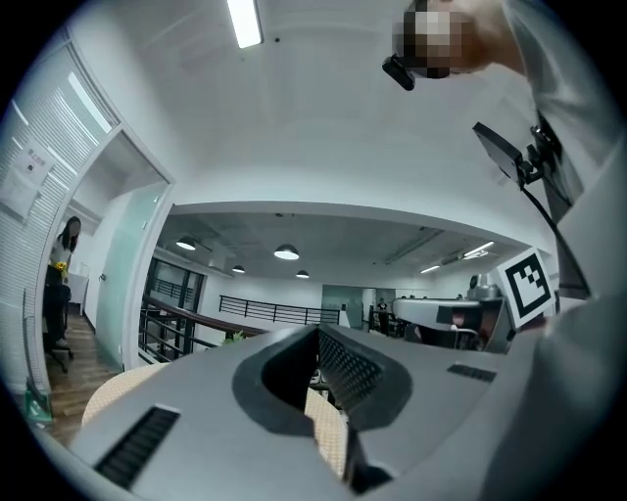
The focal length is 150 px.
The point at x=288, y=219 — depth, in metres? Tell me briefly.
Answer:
About 4.16 meters.
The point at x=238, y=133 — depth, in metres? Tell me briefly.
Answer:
About 1.86 meters.
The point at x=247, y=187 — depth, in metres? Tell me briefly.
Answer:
About 1.47 meters.
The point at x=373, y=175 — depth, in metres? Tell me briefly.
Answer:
About 1.48 meters.
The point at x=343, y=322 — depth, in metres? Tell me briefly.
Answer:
About 6.45 meters.
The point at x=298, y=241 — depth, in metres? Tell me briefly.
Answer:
About 5.42 meters.
